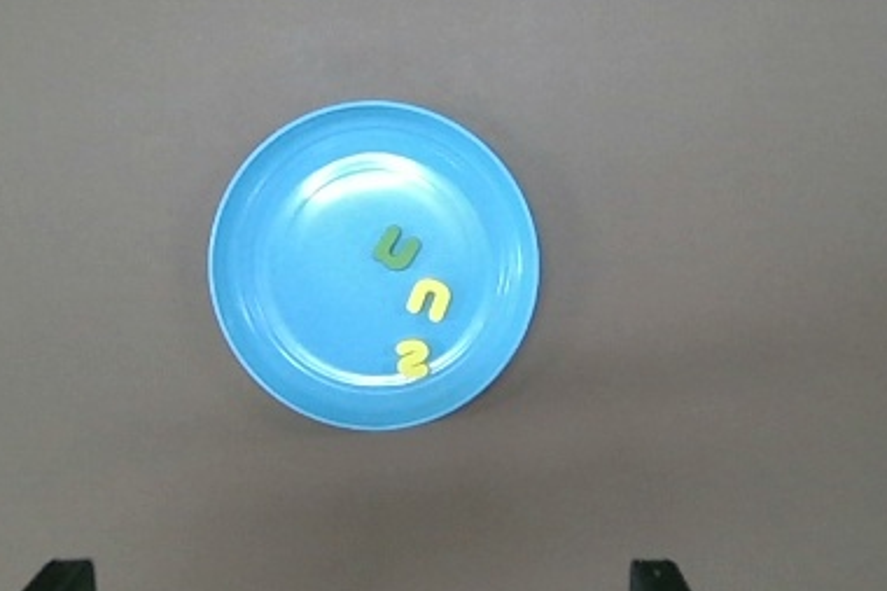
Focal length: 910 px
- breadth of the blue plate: 19.8 cm.
